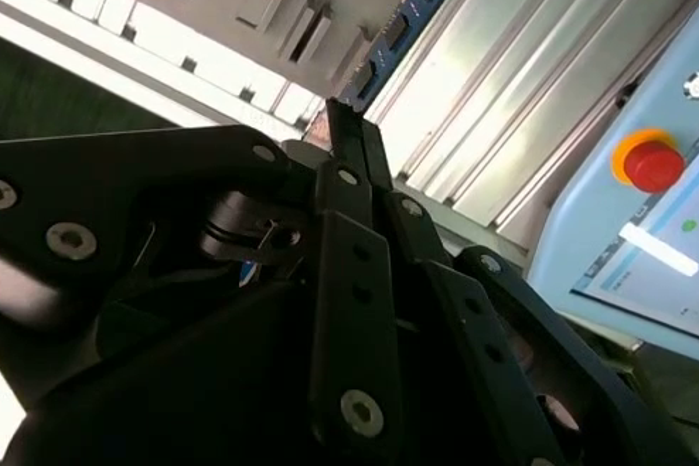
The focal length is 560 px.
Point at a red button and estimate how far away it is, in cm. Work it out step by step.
Pixel: (654, 165)
Opposite edges: (634, 148), (671, 185)
Apparent size = √((671 − 634)² + (185 − 148)²) = 52 px
True size ≈ 2.9 cm
Depth = focal length × true size ÷ apparent size = 560 × 2.9 ÷ 52 = 31.2 cm
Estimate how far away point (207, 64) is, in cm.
34.4
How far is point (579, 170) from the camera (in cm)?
34.6
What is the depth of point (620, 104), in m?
0.336
